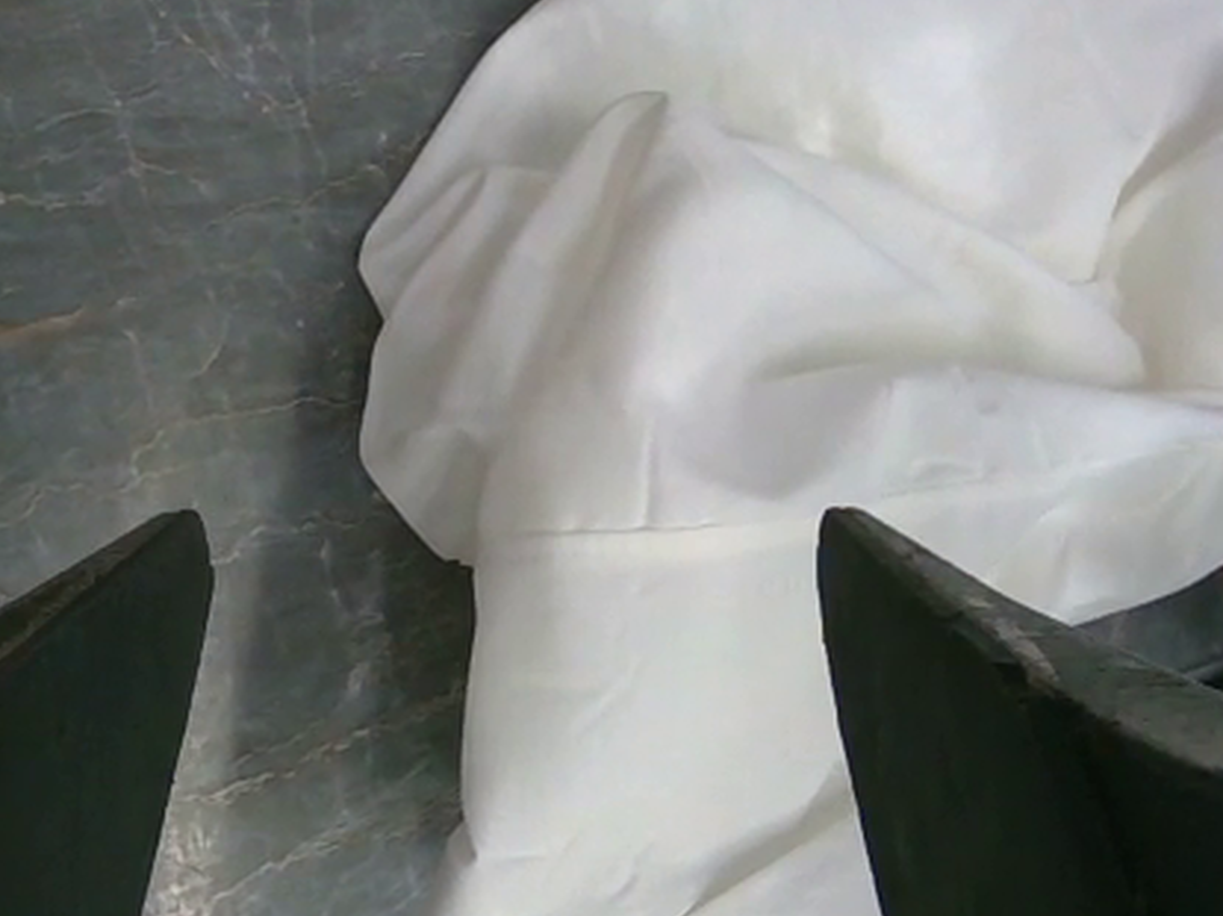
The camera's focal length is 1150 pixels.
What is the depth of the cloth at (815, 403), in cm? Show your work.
Actual size: about 24.7 cm
Endpoints: (452, 113), (1082, 617)
Size in the image = sqrt((1082 - 452)^2 + (617 - 113)^2) = 807 px
Distance = focal length * actual size / size in the image = 1150 * 24.7 / 807 = 35.2 cm
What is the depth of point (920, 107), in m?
0.344
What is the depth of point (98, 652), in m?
0.109
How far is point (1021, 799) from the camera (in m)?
0.087
